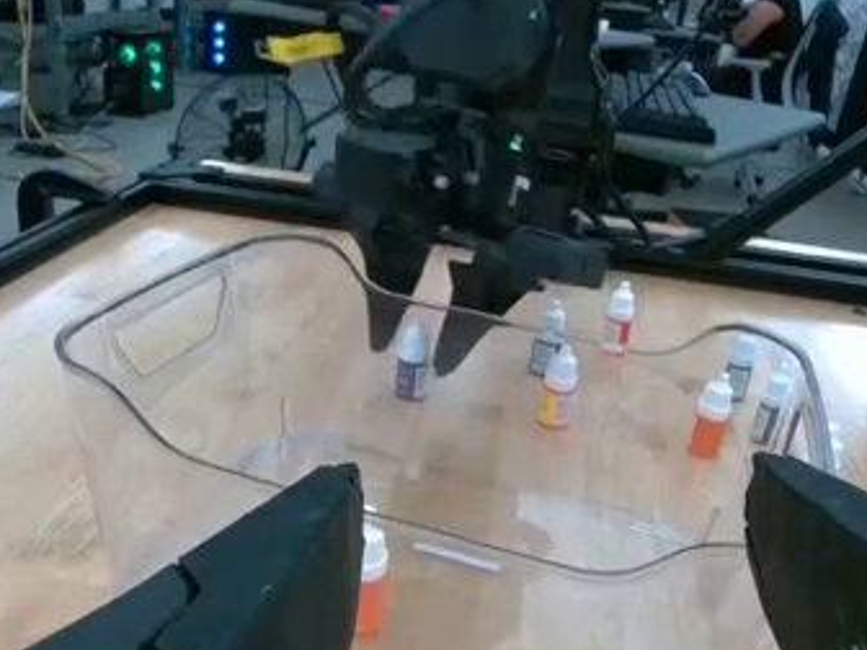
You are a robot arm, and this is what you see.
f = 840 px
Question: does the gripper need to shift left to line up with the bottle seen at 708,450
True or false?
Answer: False

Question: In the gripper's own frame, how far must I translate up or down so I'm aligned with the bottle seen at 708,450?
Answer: 16.7 cm down

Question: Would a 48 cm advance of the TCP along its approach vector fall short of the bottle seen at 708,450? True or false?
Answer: False

